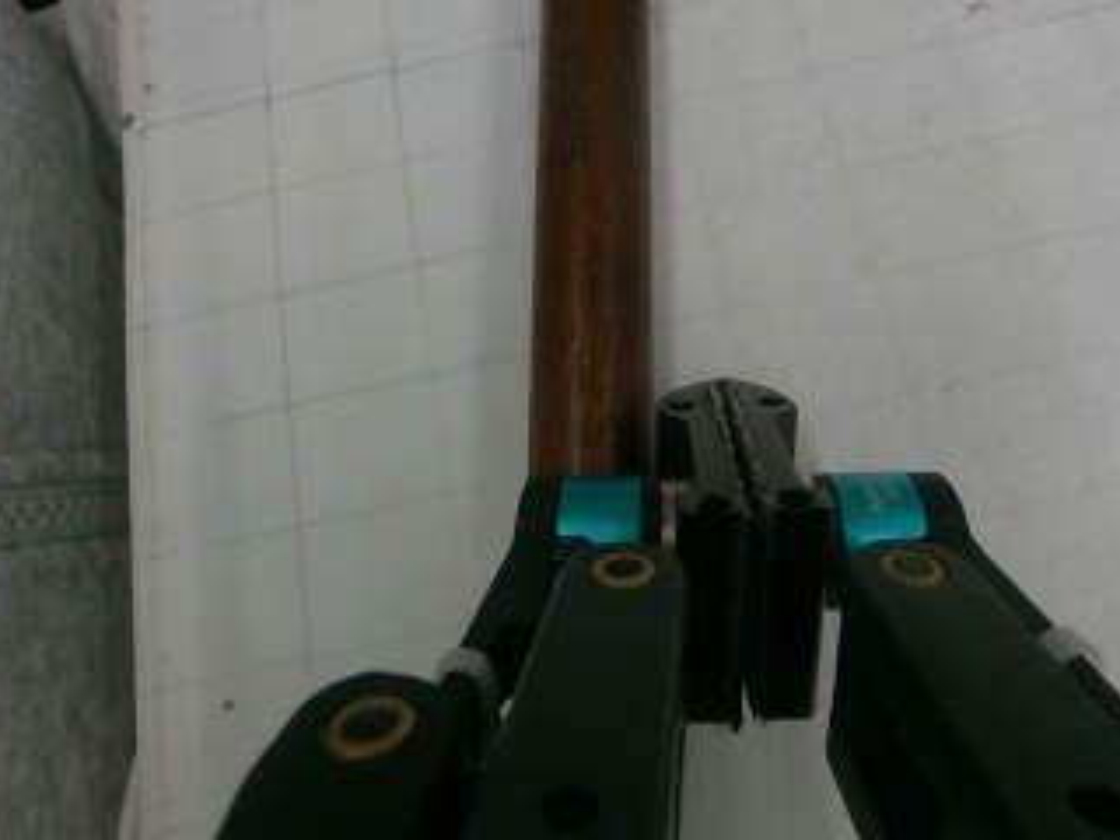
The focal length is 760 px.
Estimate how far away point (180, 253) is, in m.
0.130
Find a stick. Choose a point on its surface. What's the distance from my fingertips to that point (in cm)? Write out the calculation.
Where the fingertips would meet: at (699, 463), depth ≈ 11.2 cm
Stick: at (593, 229), depth ≈ 11.4 cm
Ahead = object depth - fingertip depth = 11.4 - 11.2 = 0.2 cm
Right of the fingertips ≈ -1.6 cm
Down from the fingertips ≈ -3.5 cm
Straight-line distance = √(ahead² + right² + down²) = √(0.2² + (-1.6)² + (-3.5)²) = 3.9 cm
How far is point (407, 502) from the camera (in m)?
0.116
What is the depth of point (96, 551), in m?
0.168
